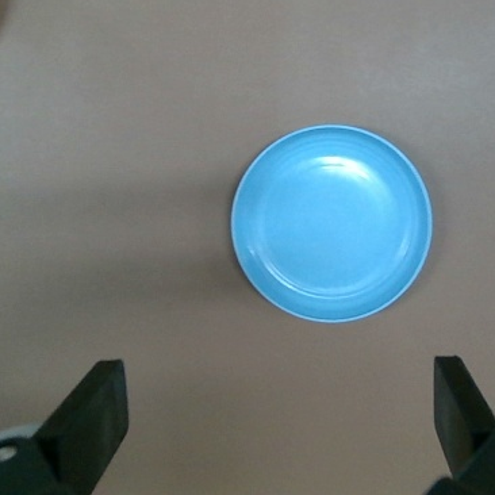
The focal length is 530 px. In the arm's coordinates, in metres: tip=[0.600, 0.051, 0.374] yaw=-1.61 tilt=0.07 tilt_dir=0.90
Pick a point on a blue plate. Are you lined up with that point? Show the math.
Blue plate: pixel (330, 219)
Going straight down, the gripper lands at: (324, 206)
Offset right in the image ≈ 0.007 m
Offset up in the image ≈ -0.015 m
Image right, in the arm's axes = (cos(yaw), sin(yaw)) = (cos(-1.61), sin(-1.61)) = (-0.039, -0.999)
Image up, in the arm's axes = (-sin(yaw), cos(yaw)) = (0.999, -0.039)
Move = offset right · image right + offset up · image up = 0.007 · (-0.039, -0.999) + (-0.015) · (0.999, -0.039) = (-0.015, -0.006) m
New position = tip + move = (0.600, 0.051) + (-0.015, -0.006) = (0.585, 0.045) m
Length of the move = √((-0.015)² + (-0.006)²) = 0.016 m
Lined up (within 0.02 m)? 0.016 < 0.02, so yes
